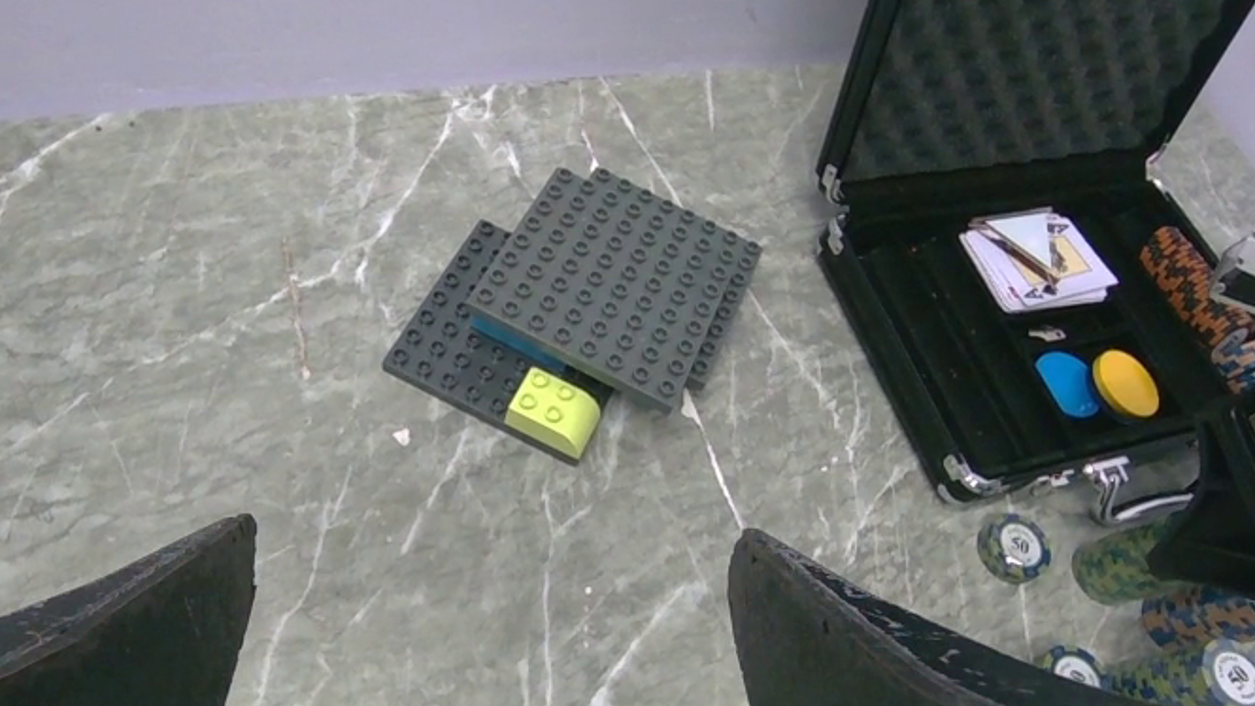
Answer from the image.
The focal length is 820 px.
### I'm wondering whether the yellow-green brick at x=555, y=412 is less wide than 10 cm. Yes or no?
yes

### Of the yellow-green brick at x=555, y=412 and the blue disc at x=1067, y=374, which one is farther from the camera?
blue disc

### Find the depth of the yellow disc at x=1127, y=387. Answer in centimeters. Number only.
54.2

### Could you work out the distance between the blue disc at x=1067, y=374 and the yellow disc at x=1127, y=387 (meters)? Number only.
0.039

